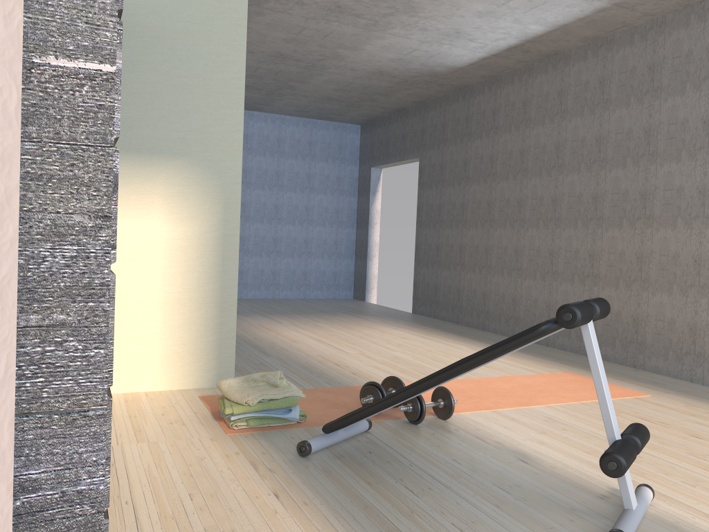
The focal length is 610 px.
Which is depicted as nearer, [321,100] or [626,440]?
[626,440]

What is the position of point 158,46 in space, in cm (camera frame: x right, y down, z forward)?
(-111, -124, 348)

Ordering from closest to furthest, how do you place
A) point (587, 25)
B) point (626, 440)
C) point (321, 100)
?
1. point (626, 440)
2. point (587, 25)
3. point (321, 100)

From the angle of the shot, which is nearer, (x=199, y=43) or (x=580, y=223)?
(x=199, y=43)

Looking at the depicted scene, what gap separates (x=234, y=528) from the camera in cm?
194

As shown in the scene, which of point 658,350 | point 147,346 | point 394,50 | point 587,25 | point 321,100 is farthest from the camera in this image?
point 321,100

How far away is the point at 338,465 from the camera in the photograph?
8.25 feet

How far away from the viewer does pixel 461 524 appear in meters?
2.03

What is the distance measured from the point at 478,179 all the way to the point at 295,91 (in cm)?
259

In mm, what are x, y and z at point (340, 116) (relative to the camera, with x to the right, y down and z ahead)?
(-212, -2228, 9169)

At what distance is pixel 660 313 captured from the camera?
4.72 metres

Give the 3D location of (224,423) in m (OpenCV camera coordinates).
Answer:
(-0.64, 0.77, 3.01)

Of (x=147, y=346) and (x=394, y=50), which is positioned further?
(x=394, y=50)

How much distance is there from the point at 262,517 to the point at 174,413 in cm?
127

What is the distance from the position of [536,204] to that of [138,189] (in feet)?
12.9

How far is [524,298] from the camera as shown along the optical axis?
6143mm

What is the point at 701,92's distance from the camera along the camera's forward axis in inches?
175

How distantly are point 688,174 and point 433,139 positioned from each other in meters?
3.67

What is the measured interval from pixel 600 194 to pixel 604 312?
3.38 metres

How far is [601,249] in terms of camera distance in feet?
17.3

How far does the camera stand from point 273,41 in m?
5.80

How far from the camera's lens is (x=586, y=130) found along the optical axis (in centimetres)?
545

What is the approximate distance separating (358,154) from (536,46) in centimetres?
447
